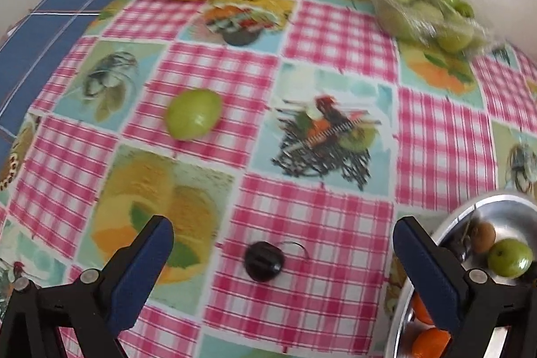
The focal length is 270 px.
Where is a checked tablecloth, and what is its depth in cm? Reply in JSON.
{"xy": [328, 281], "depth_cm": 17.7}
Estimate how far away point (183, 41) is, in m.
0.28
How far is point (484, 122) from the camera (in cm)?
24.7
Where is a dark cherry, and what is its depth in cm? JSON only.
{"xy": [263, 260], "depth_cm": 16.5}
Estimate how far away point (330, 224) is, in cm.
19.7
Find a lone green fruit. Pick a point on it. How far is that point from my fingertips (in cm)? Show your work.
Where the fingertips would meet: pixel (281, 213), depth: about 13.1 cm
Lone green fruit: pixel (194, 114), depth: about 20.3 cm
Ahead = object depth - fingertip depth = 20.3 - 13.1 = 7.2 cm
Right of the fingertips: about -6.7 cm
Down from the fingertips: about -5.6 cm
Distance = sqrt(ahead^2 + right^2 + down^2) = sqrt(7.2^2 + (-6.7)^2 + (-5.6)^2) = 11.3 cm
